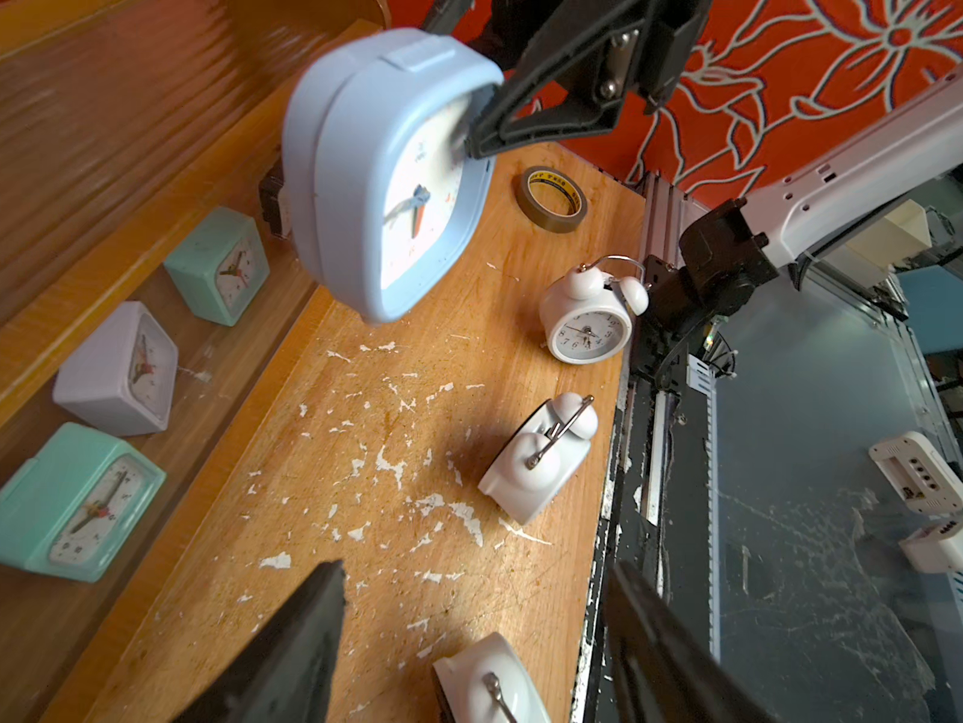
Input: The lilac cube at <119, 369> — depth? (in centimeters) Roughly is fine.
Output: Looks like 22 cm.
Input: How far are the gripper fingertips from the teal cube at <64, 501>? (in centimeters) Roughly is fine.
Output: I'd put it at 21 cm.
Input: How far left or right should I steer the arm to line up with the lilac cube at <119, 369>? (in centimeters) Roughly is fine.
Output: From here, 19 cm left.
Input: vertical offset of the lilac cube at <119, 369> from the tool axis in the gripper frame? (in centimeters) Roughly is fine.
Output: Shift 2 cm down.
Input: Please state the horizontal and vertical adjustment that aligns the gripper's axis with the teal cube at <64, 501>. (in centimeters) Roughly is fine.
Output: It's 19 cm left and 6 cm down in the gripper's frame.
